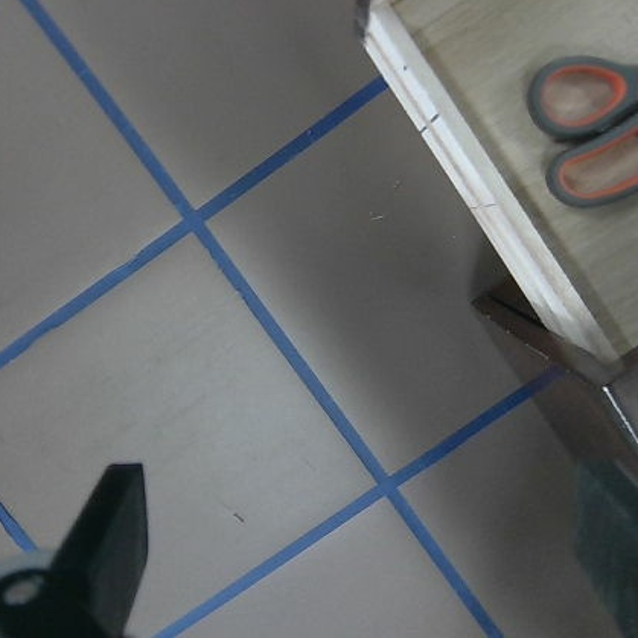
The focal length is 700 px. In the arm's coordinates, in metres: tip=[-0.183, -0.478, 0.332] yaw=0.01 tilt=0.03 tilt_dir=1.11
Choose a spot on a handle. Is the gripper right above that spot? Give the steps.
Handle: at (626, 159)
Spot straight below the gripper: (313, 317)
Error right in the image ≈ 0.158 m
Error up in the image ≈ 0.098 m
Image right, in the arm's axes = (cos(yaw), sin(yaw)) = (cos(0.01), sin(0.01)) = (1.000, 0.010)
Image up, in the arm's axes = (-sin(yaw), cos(yaw)) = (-0.010, 1.000)
Move = error right × image right + error up × image up = 0.158 × (1.000, 0.010) + 0.098 × (-0.010, 1.000) = (0.157, 0.100) m
Target = tip + move = (-0.183, -0.478) + (0.157, 0.100) = (-0.026, -0.378) m
Length of the move = √(0.157² + 0.100²) = 0.186 m
Lined up (within 0.02 m)? 0.186 ≥ 0.02, so no
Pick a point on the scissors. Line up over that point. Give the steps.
Scissors: at (629, 111)
Spot straight below the gripper: (313, 317)
Error right in the image ≈ 0.158 m
Error up in the image ≈ 0.121 m
Image right, in the arm's axes = (cos(yaw), sin(yaw)) = (cos(0.01), sin(0.01)) = (1.000, 0.010)
Image up, in the arm's axes = (-sin(yaw), cos(yaw)) = (-0.010, 1.000)
Move = error right × image right + error up × image up = 0.158 × (1.000, 0.010) + 0.121 × (-0.010, 1.000) = (0.157, 0.123) m
Target = tip + move = (-0.183, -0.478) + (0.157, 0.123) = (-0.026, -0.355) m
Length of the move = √(0.157² + 0.123²) = 0.199 m
Already lined up (within 0.02 m)? 0.199 ≥ 0.02, so no
